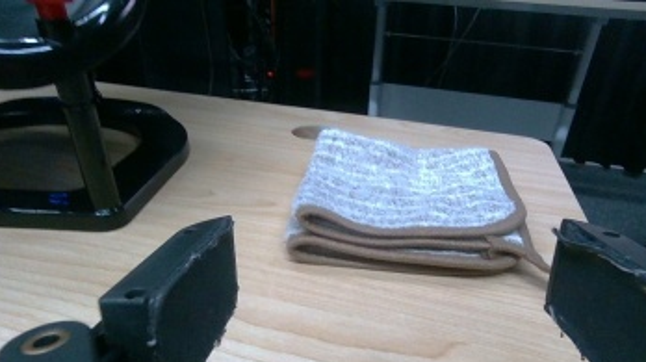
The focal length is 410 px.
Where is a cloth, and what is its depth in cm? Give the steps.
Location: (400, 208)
Edges: (297, 194), (524, 212)
Size in pixels = √((524 − 297)² + (212 − 194)²) = 228 px
True size ≈ 13.9 cm
Distance = focal length × true size / size in pixels = 410 × 13.9 / 228 = 25.0 cm
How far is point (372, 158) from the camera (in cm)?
30.7
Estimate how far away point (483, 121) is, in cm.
167.1
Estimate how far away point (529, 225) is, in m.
0.292
